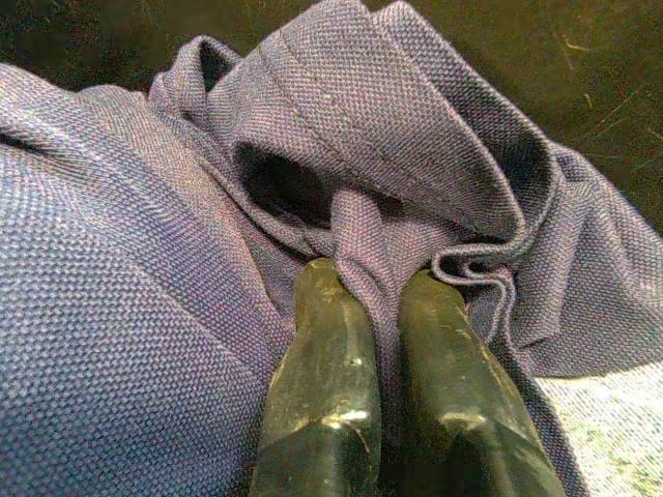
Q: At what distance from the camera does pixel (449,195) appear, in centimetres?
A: about 8.4 cm
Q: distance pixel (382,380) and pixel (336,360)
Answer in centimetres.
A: about 1.3 cm
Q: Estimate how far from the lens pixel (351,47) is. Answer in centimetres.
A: about 7.4 cm
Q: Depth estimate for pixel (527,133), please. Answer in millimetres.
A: about 77 mm
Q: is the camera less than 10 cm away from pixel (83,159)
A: yes
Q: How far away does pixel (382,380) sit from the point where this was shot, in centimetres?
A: about 7.1 cm
